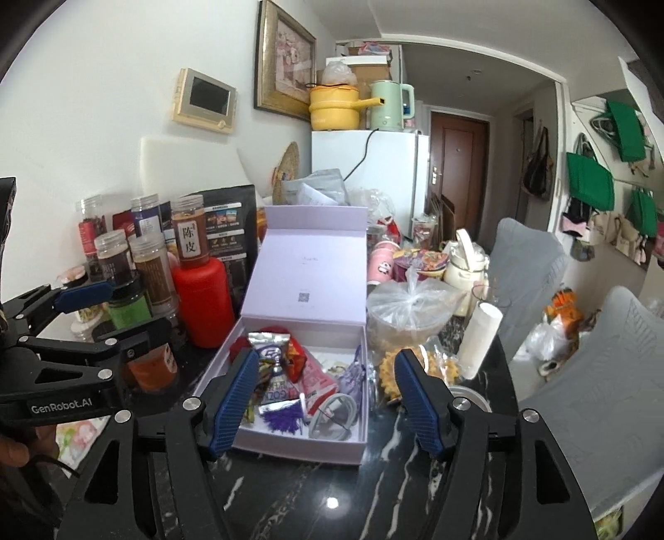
In the real scene, point (x=506, y=376) and point (x=524, y=255) are separated by 0.448 m, point to point.
In the comparison between point (x=208, y=120) and point (x=497, y=230), the closer to the camera is point (x=208, y=120).
The camera depth at point (x=465, y=438) is 0.059 m.
Point (x=232, y=188) has a depth from the camera of 0.457 m.
Seen from the camera, point (x=524, y=255) lies at a depth of 0.605 m.
The direct distance between point (x=465, y=438) and point (x=208, y=120) works out to 0.752 m.
Measured in 3D, the distance from point (x=497, y=230) to point (x=232, y=188) is 0.867 m.
